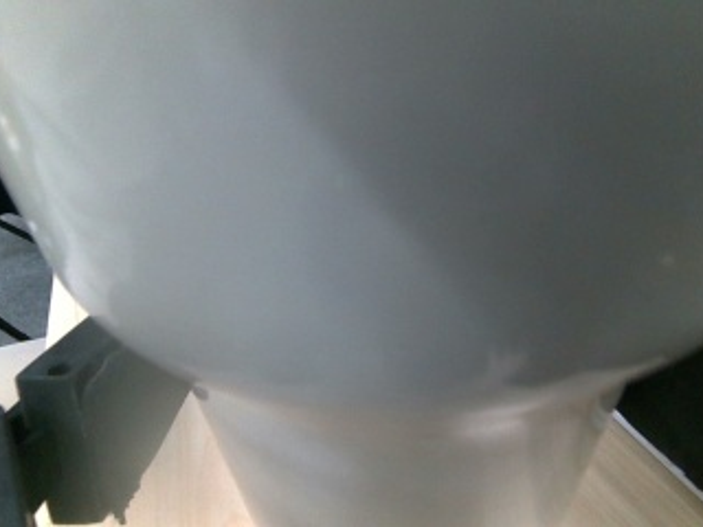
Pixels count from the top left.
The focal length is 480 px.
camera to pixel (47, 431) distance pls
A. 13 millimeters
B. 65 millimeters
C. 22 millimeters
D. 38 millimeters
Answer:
B
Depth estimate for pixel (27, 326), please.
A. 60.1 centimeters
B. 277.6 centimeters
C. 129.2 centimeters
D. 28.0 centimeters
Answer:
C
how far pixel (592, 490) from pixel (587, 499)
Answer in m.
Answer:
0.004 meters
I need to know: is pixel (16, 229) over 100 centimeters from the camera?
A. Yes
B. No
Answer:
A
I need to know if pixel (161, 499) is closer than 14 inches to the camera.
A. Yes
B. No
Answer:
A
